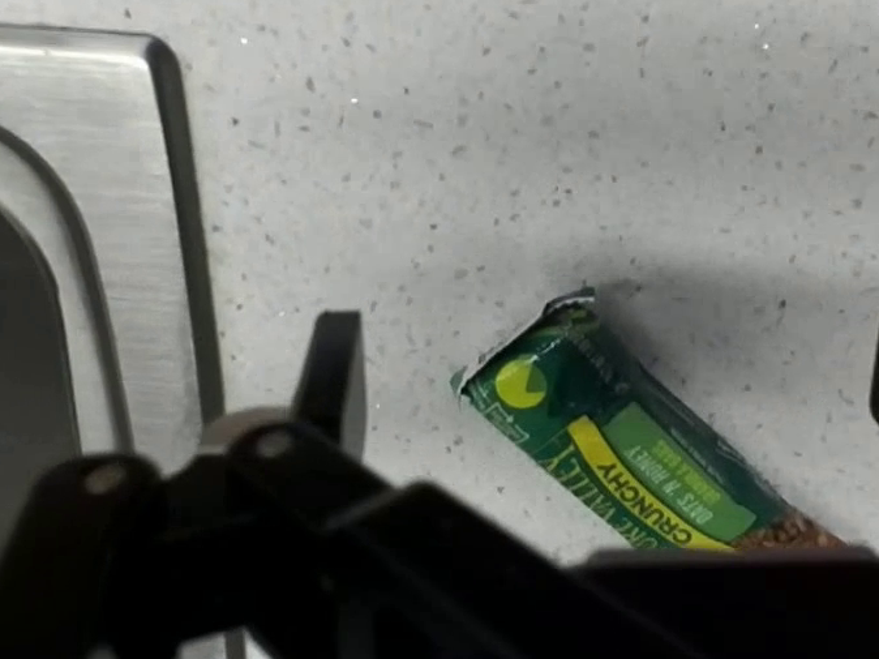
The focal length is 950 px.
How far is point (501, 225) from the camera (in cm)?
27.1
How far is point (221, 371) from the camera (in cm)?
29.6
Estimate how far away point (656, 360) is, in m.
0.282
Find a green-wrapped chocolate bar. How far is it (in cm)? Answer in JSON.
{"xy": [562, 390], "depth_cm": 26.0}
